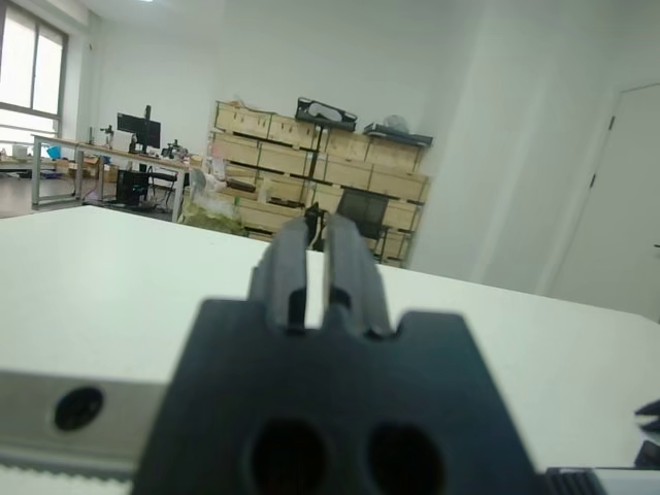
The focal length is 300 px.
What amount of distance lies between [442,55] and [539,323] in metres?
2.884

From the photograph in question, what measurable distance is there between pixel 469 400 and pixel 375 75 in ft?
10.743

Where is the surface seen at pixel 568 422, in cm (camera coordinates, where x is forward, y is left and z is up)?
(28.9, -24.8, -16.9)

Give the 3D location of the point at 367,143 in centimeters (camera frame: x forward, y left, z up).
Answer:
(276.5, -48.2, 96.0)

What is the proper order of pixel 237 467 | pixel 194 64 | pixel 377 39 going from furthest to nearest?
pixel 194 64 → pixel 377 39 → pixel 237 467

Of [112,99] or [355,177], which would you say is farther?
[112,99]

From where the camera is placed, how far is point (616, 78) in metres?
2.029

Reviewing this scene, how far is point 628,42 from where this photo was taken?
1.939 metres

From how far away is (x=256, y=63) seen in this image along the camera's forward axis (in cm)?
282.4

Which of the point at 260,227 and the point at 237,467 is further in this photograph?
the point at 260,227

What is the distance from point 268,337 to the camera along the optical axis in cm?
5.6

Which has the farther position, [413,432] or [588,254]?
[588,254]

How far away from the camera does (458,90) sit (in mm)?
2331

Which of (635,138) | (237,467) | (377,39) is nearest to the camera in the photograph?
(237,467)

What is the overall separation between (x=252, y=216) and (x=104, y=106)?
3106 mm

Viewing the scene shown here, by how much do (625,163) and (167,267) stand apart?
2.764 meters

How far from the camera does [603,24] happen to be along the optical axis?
6.691 ft

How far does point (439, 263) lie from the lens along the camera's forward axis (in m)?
2.639

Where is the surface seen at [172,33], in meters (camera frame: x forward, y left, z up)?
(3.941, 1.856, 2.828)

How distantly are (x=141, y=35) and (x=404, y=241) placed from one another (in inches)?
171.28

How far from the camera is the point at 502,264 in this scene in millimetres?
2409

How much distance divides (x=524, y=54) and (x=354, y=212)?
164.9 centimetres

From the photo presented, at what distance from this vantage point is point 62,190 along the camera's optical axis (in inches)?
145.20
